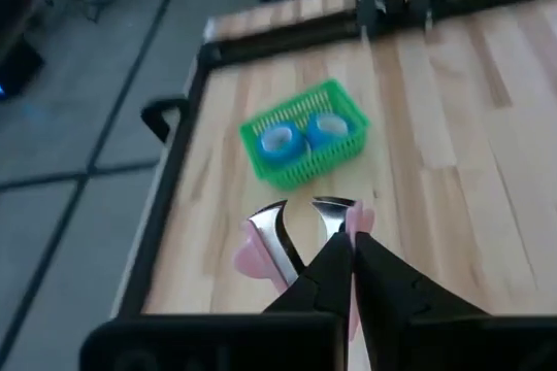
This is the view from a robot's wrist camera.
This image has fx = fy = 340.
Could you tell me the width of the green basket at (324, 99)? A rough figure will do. 152 millimetres
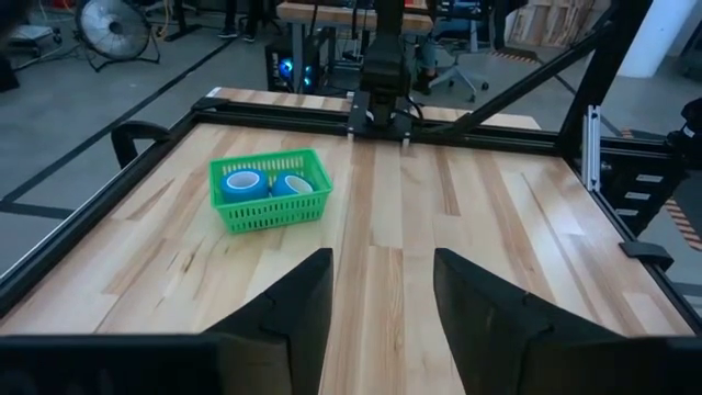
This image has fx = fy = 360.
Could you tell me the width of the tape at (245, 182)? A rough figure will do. 59 millimetres
